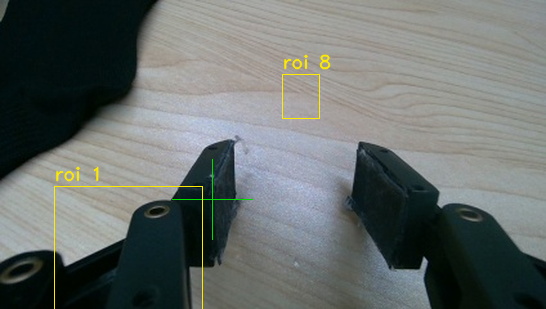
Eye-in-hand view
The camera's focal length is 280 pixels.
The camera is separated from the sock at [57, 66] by 5.4 in.
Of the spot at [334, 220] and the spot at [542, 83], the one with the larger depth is the spot at [542, 83].
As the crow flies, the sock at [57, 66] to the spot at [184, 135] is 3.1 in.
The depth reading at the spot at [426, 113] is 5.1 in.
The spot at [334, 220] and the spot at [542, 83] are 5.2 in apart.
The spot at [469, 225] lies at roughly 2.4 in from the camera.
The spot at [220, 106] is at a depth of 5.1 in.
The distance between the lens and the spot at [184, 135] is 4.8 in.
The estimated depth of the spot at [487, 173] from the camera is 4.5 in.
